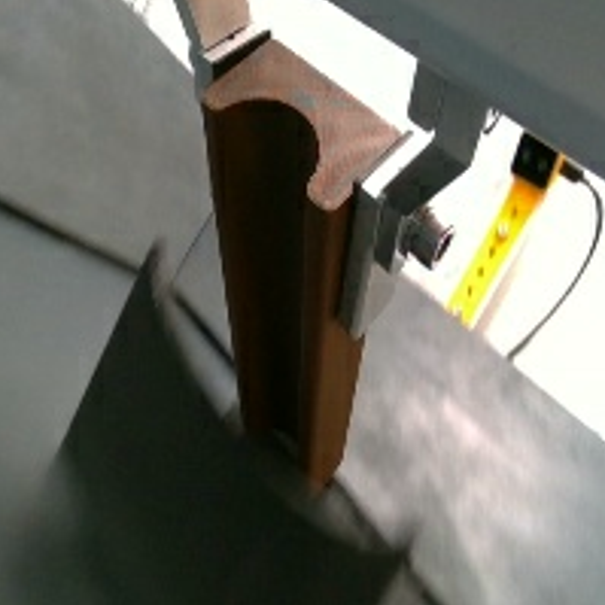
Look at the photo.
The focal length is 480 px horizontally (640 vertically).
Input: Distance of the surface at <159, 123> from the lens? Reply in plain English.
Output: The surface at <159, 123> appears at a camera distance of 0.488 m.
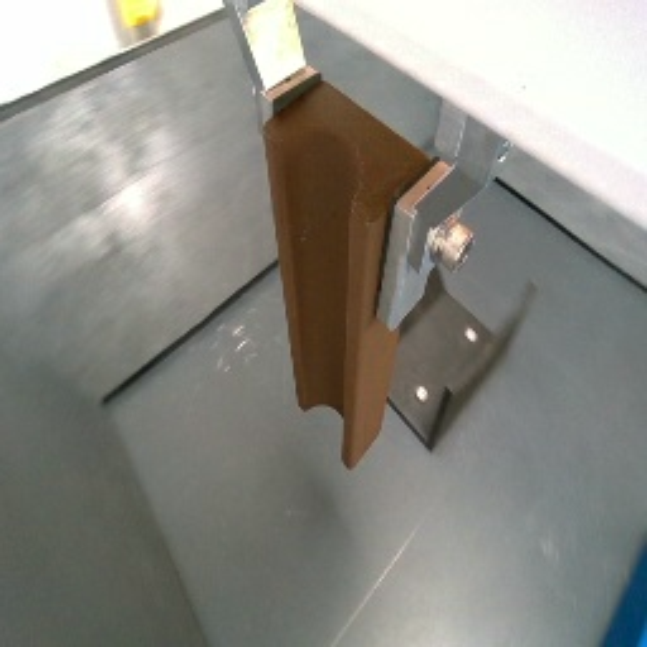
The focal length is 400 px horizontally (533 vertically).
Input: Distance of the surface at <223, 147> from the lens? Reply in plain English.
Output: The surface at <223, 147> appears at a camera distance of 0.420 m.
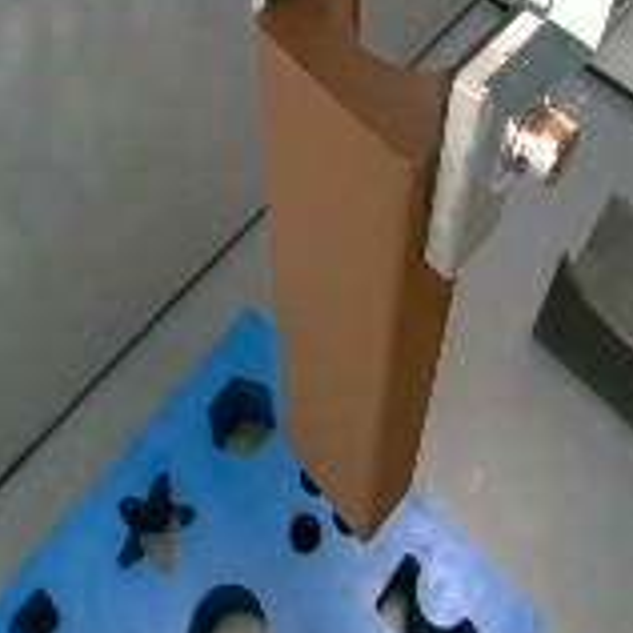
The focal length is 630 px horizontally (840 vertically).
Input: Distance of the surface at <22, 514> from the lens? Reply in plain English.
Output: The surface at <22, 514> appears at a camera distance of 0.421 m.
